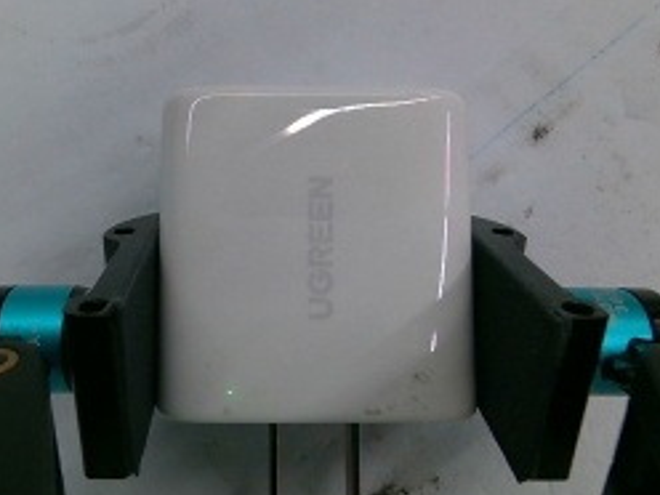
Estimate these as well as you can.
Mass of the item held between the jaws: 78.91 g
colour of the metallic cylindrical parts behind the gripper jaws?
teal blue

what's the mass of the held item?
The held item has a mass of 78.91 g.

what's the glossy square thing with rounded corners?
a UGREEN charger

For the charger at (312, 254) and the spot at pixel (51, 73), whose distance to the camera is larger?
the spot at pixel (51, 73)

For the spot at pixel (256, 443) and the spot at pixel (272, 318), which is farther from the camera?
the spot at pixel (256, 443)

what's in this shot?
A robot gripper with two black jaws is holding a white UGREEN charger over a scuffed, light-coloured surface.

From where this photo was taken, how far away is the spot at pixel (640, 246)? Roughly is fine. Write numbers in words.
twelve centimetres

